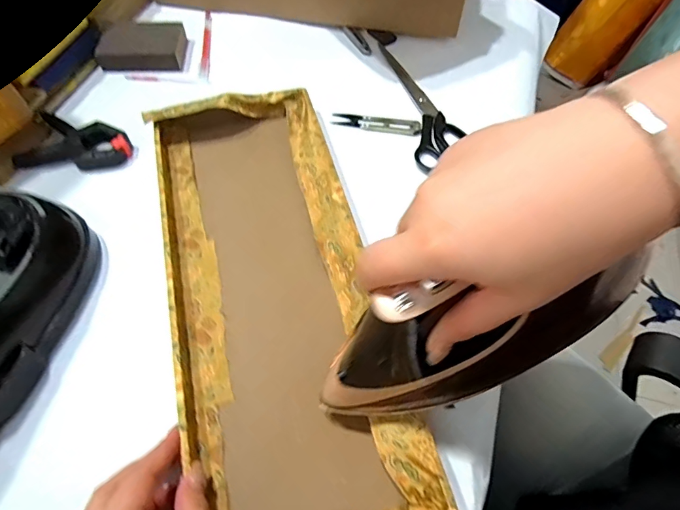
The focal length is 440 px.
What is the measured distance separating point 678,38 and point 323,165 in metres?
1.134

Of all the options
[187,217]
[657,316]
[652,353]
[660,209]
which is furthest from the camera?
[657,316]

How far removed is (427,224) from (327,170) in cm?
25.6

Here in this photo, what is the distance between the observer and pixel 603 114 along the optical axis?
0.578 ft

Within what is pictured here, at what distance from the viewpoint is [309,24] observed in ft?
2.018

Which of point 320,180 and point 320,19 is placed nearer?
point 320,180

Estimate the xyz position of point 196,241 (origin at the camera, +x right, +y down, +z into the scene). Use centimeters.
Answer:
(-13.7, -1.3, 42.0)

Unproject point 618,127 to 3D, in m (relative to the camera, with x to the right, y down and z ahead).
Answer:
(0.108, -0.050, 0.172)

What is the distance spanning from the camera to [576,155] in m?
0.179

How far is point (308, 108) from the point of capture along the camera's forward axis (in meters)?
0.491

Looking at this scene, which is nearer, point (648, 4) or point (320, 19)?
point (320, 19)

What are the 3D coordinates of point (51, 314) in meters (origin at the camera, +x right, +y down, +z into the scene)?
(-0.244, 0.050, 0.373)

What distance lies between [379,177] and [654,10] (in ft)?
4.511

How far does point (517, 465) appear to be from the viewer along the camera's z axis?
1.508 feet

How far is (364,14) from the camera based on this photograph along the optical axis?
1.917 ft

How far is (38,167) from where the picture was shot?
46.0 centimetres

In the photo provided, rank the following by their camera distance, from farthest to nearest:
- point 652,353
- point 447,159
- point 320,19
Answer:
point 320,19 → point 652,353 → point 447,159

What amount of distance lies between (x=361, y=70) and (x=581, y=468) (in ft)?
1.723

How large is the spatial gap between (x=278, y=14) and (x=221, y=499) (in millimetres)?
602

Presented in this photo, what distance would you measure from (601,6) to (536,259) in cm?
162.7

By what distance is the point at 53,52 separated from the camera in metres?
0.506

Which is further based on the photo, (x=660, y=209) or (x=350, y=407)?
(x=350, y=407)

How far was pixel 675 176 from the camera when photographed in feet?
0.539
